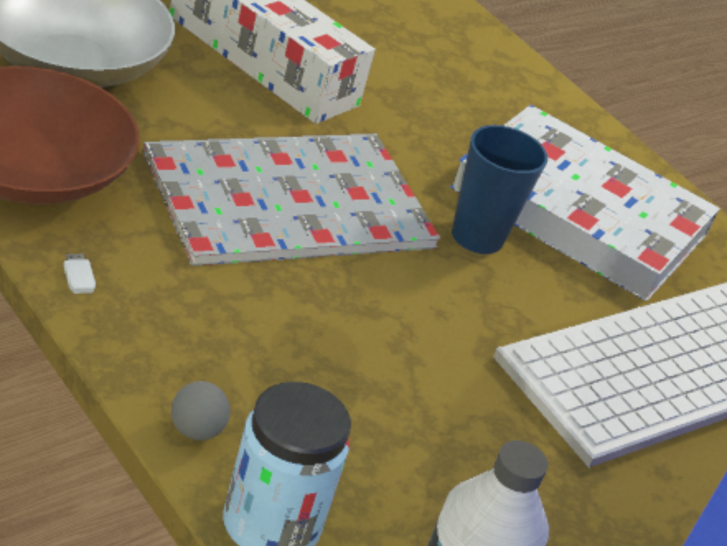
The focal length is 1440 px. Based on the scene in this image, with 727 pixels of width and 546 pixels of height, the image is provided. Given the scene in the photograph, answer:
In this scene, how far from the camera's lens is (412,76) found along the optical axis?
1.514m

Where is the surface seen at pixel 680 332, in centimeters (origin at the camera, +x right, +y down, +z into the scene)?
(27.5, 5.2, 125.7)

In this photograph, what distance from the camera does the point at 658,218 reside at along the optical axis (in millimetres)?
1356

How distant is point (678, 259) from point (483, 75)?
32.5 cm

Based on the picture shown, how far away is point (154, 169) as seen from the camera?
1284mm

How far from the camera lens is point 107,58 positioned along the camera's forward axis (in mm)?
1400

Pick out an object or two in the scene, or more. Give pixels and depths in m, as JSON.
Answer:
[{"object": "bowl", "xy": [30, 134], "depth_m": 1.279}, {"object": "ball", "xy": [200, 411], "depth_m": 1.024}, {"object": "book", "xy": [287, 198], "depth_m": 1.283}]

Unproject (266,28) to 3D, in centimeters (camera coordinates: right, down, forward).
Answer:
(-9.4, -23.6, 140.3)

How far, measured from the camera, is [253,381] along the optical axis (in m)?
1.112

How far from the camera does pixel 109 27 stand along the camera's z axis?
143.2 cm

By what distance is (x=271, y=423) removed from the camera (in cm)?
92.5

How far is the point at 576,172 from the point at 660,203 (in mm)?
85

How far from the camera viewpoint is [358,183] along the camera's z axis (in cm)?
132.5

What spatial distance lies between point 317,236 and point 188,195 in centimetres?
11.7
